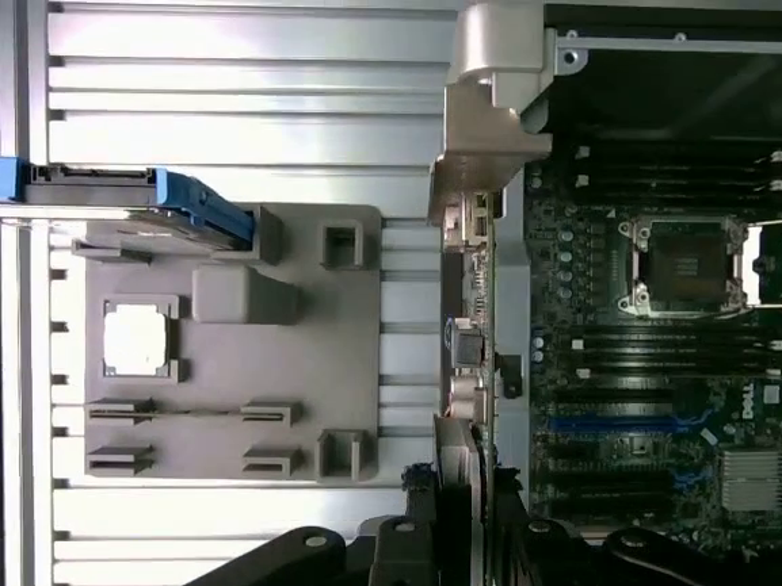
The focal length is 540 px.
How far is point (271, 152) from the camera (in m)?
0.40
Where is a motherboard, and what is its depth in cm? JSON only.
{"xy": [700, 318], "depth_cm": 39.3}
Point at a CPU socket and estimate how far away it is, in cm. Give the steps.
Location: (685, 260)
Endpoints: (628, 266), (740, 266)
Apparent span = 740 - 628 = 112 px
Physical span ≈ 8.3 cm
Distance = focal length · physical span / apparent span = 540 · 8.3 / 112 = 40.0 cm
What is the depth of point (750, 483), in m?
0.39
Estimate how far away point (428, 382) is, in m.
0.41
